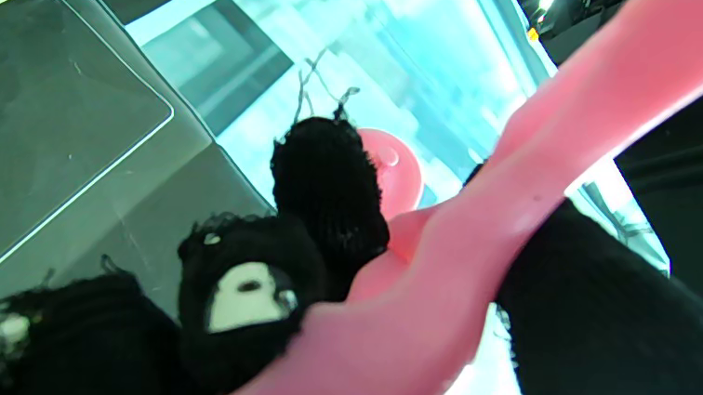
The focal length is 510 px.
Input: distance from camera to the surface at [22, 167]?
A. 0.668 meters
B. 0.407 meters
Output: B. 0.407 meters
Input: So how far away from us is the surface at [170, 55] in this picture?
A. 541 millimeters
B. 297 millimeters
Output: A. 541 millimeters
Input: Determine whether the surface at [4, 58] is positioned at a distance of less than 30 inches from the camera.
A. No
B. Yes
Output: B. Yes
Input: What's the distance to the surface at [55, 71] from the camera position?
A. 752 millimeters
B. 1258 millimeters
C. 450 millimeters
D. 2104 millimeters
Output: C. 450 millimeters
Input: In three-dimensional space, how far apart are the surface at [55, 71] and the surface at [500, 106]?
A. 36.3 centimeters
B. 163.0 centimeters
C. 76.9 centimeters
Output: C. 76.9 centimeters
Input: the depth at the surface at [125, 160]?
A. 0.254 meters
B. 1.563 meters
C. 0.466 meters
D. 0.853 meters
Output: C. 0.466 meters
